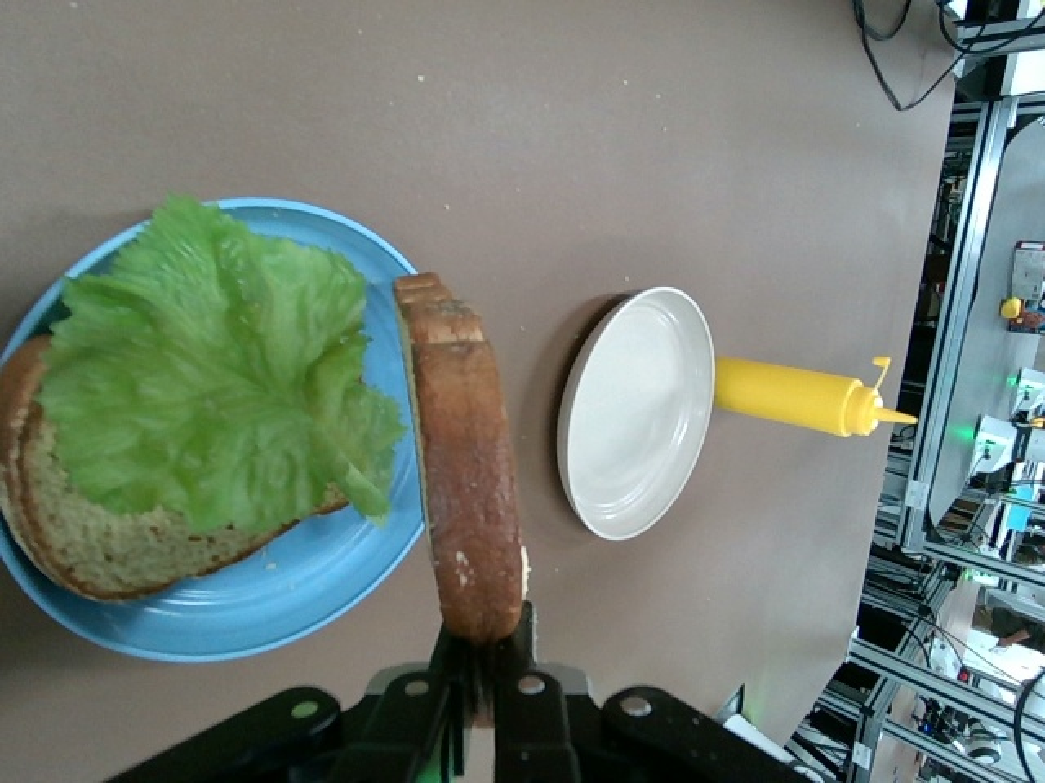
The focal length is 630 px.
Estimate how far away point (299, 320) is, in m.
0.197
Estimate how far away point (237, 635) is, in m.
0.293
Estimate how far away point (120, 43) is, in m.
0.228
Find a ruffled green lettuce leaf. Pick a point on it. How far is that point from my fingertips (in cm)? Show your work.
Where the fingertips would meet: at (487, 637), depth ~ 16.4 cm
Ruffled green lettuce leaf: at (213, 384), depth ~ 19.6 cm
Forward = object depth - fingertip depth = 19.6 - 16.4 = 3.2 cm
Right of the fingertips ~ -8.8 cm
Down from the fingertips ~ -6.7 cm
Distance = sqrt(forward**2 + right**2 + down**2) = sqrt(3.2**2 + (-8.8)**2 + (-6.7)**2) = 11.5 cm
